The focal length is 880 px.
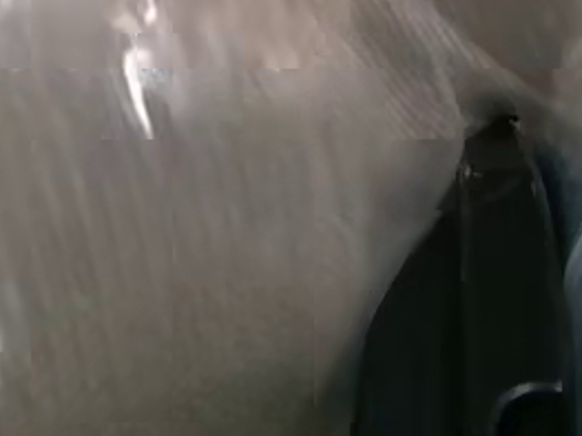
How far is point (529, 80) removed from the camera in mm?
89

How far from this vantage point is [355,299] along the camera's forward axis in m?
0.081

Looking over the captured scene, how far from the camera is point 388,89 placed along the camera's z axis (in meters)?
0.084

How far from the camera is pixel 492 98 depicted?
0.086 metres

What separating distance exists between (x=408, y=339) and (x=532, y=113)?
0.028 m

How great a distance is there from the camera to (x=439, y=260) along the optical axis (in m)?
0.075

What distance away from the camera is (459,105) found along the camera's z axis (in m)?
0.085

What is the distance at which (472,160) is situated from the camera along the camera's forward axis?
82mm

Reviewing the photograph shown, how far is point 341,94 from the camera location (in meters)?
0.084

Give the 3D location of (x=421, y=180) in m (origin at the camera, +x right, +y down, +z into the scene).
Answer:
(0.012, -0.004, 0.082)

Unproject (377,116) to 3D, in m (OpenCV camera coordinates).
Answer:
(0.008, -0.010, 0.083)
